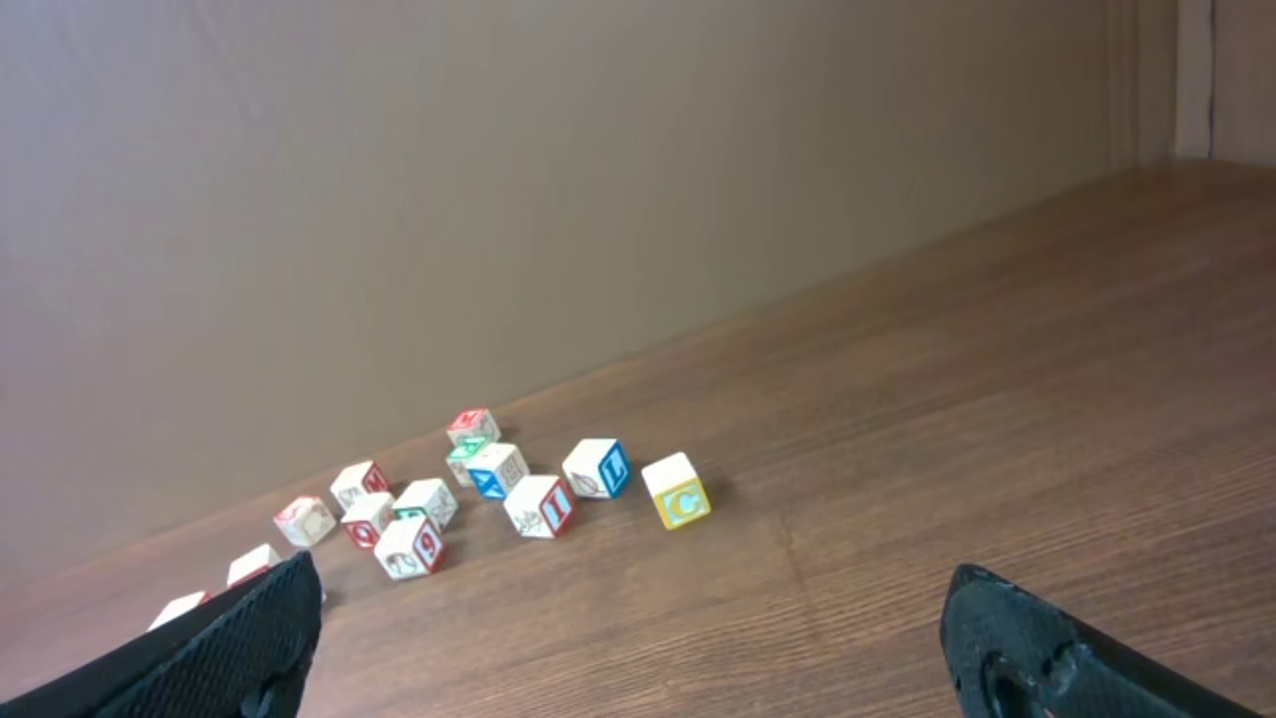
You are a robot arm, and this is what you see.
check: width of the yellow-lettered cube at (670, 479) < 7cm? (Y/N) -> Y.
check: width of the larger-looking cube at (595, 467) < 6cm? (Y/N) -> Y.
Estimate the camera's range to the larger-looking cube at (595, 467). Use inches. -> Somewhere near 17.1in.
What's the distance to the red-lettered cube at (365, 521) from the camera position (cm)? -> 48.5cm, roughly.
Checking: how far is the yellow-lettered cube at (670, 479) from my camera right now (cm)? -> Its depth is about 38.7cm.
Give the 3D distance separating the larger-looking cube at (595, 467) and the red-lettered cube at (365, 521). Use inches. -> ~7.5in
